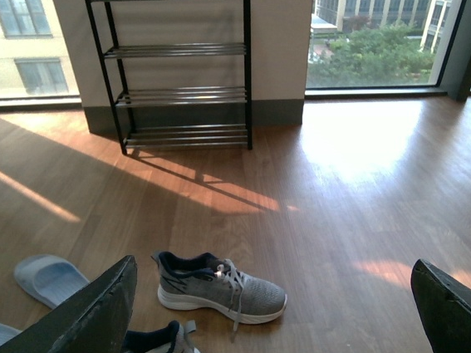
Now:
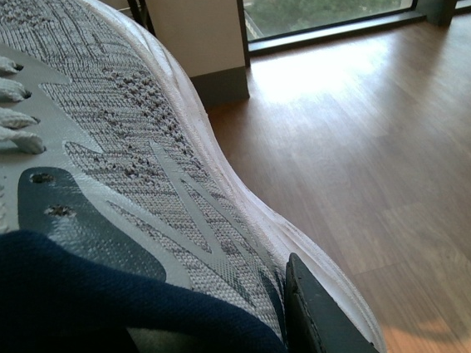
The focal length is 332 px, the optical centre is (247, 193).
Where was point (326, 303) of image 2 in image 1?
on the gripper
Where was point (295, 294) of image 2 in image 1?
on the gripper
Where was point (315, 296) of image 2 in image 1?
on the gripper
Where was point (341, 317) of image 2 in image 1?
on the gripper
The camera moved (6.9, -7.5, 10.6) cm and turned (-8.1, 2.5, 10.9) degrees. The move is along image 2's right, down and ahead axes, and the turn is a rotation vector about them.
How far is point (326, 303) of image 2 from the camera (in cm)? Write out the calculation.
Same point in image 1: it moves with the camera, so can't triangulate
Depth by eye ≈ 7.5 cm
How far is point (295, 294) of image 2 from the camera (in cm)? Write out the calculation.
Same point in image 1: it moves with the camera, so can't triangulate
Depth by eye ≈ 8.0 cm
